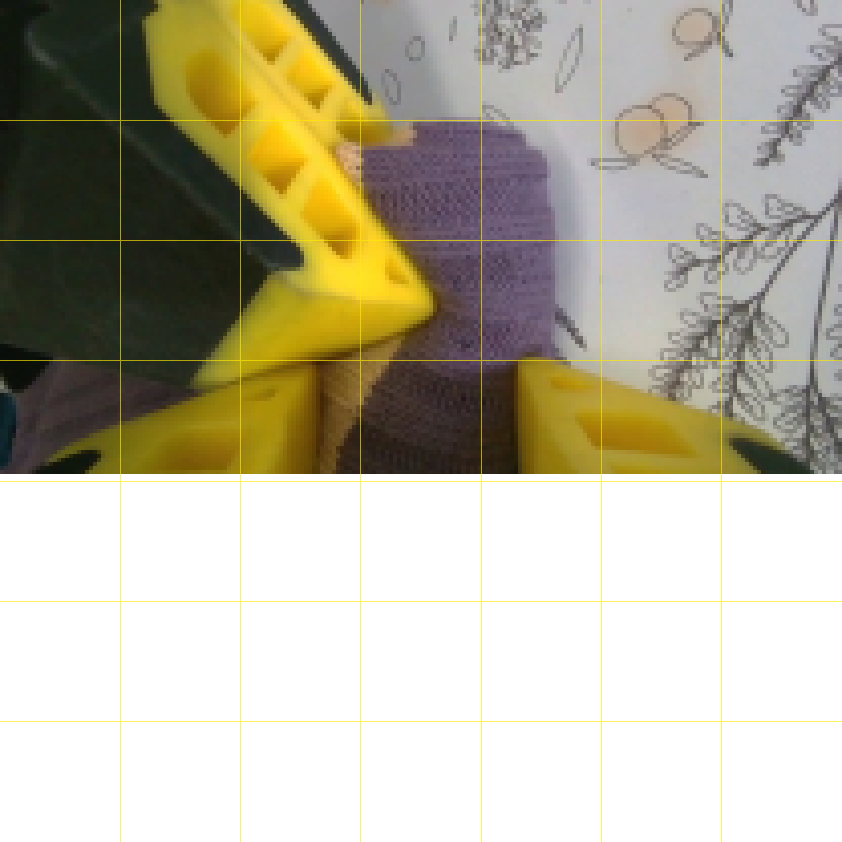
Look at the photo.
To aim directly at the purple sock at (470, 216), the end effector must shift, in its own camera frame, up.
